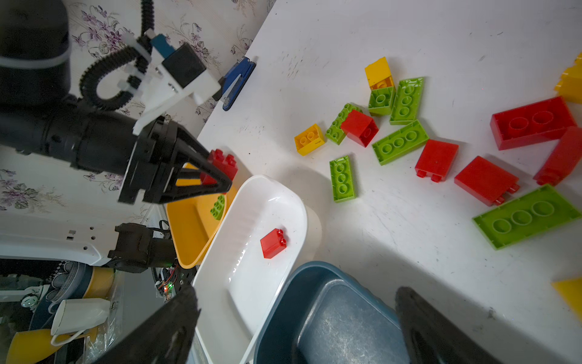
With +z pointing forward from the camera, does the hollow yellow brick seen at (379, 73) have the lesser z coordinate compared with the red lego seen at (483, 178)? no
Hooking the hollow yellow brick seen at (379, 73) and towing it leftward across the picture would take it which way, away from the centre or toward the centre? toward the centre
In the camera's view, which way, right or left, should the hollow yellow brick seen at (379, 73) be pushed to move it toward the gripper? left
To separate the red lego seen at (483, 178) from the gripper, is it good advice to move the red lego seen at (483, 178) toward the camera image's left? no
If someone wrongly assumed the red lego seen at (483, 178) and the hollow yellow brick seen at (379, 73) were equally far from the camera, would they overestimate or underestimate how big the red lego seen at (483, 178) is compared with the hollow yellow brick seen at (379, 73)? overestimate
